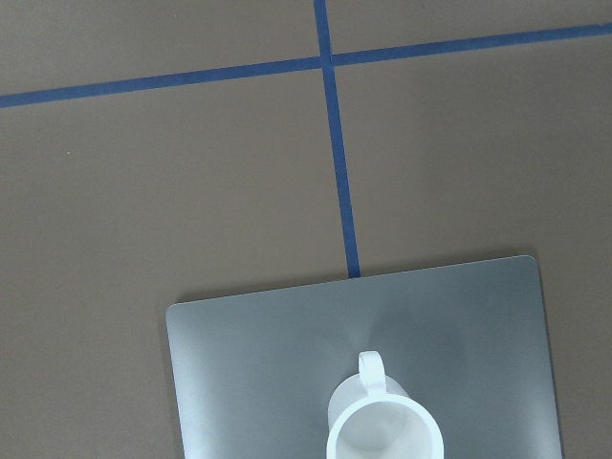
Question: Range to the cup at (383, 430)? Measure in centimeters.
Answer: Its depth is about 34.1 cm.

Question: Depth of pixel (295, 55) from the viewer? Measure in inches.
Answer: Pixel (295, 55) sits about 14.4 in away.

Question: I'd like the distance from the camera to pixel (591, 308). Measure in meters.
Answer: The camera is 0.371 m from pixel (591, 308).

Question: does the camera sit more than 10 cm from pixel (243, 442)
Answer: yes

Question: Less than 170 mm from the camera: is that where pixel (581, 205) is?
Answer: no

